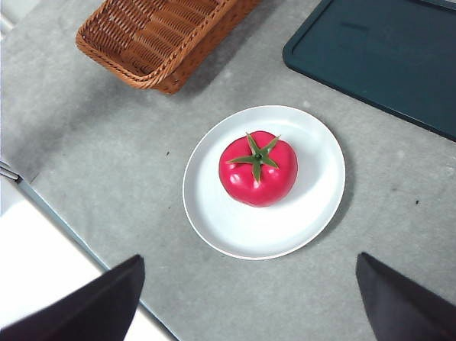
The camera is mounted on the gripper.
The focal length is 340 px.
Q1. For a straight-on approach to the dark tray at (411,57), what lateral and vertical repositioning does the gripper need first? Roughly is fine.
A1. 19 centimeters right, then 6 centimeters up

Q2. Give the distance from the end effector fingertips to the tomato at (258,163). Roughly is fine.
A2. 22 centimeters

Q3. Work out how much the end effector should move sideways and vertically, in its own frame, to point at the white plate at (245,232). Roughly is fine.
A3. 1 centimeter left, then 12 centimeters down

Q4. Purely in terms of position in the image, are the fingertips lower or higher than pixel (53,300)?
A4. higher

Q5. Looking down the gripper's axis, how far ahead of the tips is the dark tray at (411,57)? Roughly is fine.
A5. 32 centimeters

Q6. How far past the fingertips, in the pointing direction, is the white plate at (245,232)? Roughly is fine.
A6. 23 centimeters

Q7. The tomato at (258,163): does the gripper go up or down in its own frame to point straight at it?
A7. down

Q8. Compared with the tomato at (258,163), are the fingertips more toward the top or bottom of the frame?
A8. bottom

